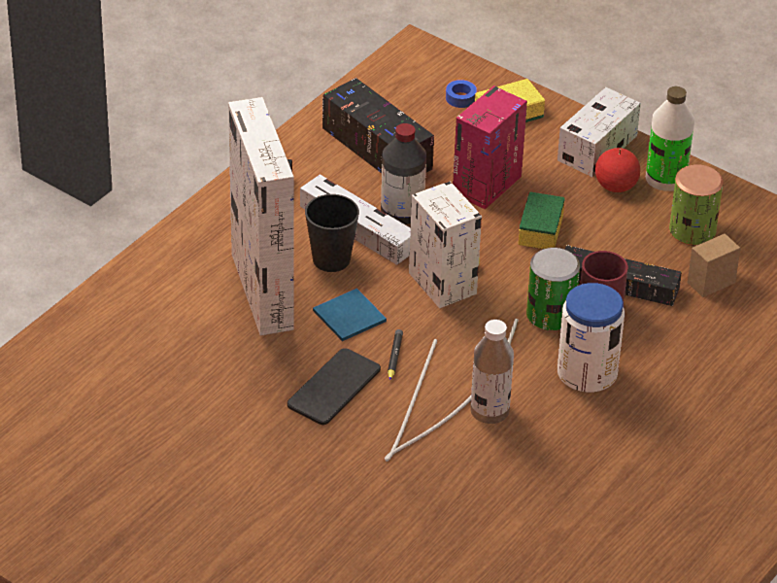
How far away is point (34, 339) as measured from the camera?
12.820 ft

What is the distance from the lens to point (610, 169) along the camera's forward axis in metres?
4.149

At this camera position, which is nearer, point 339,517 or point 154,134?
point 339,517

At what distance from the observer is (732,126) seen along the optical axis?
583.9cm

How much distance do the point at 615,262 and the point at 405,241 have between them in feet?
1.080

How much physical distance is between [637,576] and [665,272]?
1.953ft

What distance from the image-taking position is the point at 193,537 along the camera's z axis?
11.882 feet

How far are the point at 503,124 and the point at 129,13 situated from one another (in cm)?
220.5

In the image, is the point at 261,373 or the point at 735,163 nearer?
the point at 261,373

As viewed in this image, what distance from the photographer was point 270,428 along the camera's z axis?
12.406 ft

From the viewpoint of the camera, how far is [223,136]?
577.0 cm

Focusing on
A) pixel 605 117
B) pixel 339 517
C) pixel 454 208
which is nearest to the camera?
pixel 339 517

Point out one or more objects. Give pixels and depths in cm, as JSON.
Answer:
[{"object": "marker", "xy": [394, 353], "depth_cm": 388.7}, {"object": "phone", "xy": [333, 386], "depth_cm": 383.8}]

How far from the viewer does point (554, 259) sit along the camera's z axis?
390.3 cm

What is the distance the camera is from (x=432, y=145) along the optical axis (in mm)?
4187

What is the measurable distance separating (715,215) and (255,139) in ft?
2.504

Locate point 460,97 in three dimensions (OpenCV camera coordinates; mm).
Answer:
(120, -322, 4334)

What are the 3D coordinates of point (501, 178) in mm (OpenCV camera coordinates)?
(180, -180, 4154)
